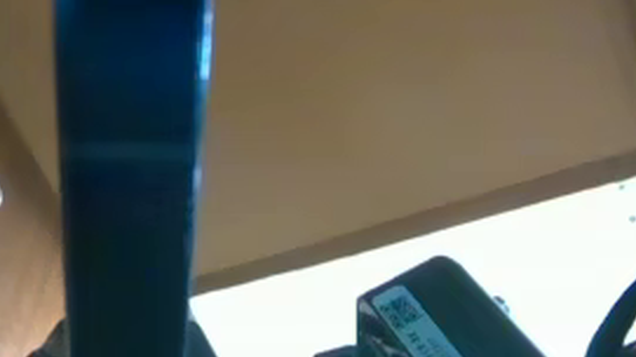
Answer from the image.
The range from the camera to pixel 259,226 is 104.9 centimeters.
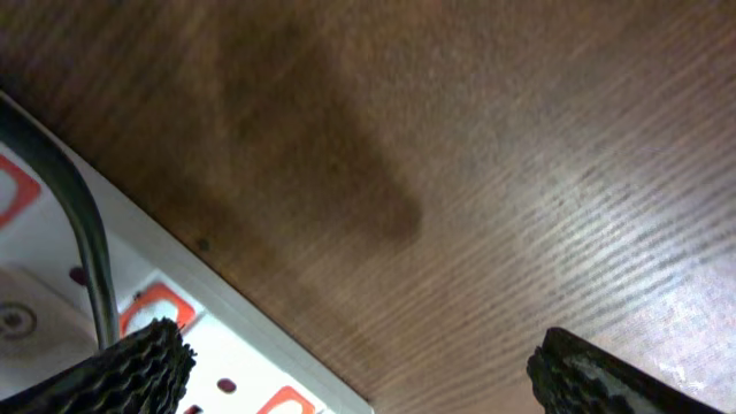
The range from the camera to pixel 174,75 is 11.3 centimeters.
